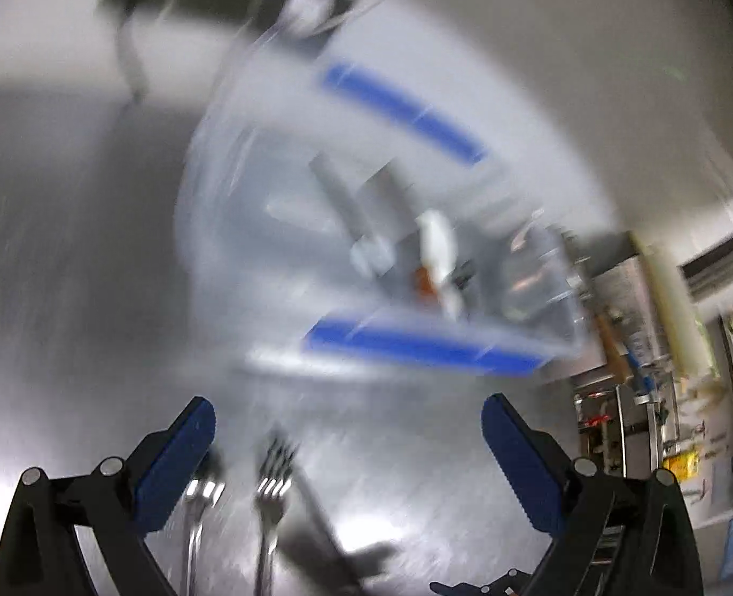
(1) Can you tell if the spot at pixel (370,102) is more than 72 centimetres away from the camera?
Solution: No
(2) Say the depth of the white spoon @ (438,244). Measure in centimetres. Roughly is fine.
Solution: 41 centimetres
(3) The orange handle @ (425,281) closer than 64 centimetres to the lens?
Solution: Yes
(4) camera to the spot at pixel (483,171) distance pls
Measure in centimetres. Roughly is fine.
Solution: 44 centimetres
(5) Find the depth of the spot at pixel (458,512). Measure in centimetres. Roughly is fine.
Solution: 31 centimetres
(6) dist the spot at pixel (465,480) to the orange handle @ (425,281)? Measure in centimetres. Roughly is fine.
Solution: 24 centimetres
